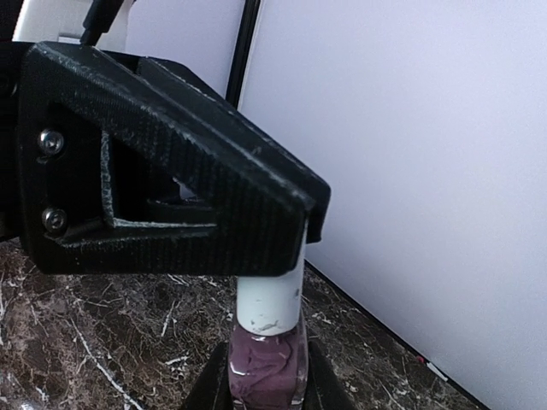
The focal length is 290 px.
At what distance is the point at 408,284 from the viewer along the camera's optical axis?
548 millimetres

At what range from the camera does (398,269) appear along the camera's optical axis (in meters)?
0.56

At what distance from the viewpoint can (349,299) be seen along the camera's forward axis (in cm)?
63.3

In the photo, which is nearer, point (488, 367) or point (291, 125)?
point (488, 367)

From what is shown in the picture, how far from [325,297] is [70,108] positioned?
2.095 feet

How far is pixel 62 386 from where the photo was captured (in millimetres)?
316

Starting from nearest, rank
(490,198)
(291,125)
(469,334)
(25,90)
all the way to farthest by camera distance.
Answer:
1. (25,90)
2. (490,198)
3. (469,334)
4. (291,125)

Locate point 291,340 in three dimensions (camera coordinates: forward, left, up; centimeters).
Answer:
(7.2, -0.7, -3.6)

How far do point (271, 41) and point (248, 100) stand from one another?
0.590 ft

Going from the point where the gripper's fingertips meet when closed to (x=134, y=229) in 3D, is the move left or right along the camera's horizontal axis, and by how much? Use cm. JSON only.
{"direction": "left", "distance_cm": 3.3}

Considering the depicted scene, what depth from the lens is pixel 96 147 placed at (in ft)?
0.23

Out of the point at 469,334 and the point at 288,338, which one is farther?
the point at 469,334

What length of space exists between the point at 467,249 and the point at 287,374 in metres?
0.53

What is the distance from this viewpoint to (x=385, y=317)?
0.60 meters

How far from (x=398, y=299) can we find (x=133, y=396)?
0.54m

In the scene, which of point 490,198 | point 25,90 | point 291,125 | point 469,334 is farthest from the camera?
point 291,125

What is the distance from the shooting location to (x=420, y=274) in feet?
1.72

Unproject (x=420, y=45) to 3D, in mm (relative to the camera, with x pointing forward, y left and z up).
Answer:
(430, -284, 293)

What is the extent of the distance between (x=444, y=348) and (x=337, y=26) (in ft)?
2.40

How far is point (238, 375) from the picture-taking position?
6.6cm

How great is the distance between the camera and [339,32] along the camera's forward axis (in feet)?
1.77

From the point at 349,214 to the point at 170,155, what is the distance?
0.60m

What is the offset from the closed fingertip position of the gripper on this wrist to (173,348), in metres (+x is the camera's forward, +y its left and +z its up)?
(0.349, 0.157, -0.191)

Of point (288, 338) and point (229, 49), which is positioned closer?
point (288, 338)

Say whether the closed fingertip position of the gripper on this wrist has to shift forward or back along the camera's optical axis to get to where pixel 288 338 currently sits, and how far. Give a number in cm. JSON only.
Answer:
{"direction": "back", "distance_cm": 2.2}

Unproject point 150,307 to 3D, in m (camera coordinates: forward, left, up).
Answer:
(0.499, 0.214, -0.192)

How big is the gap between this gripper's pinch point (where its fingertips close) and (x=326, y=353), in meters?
0.48
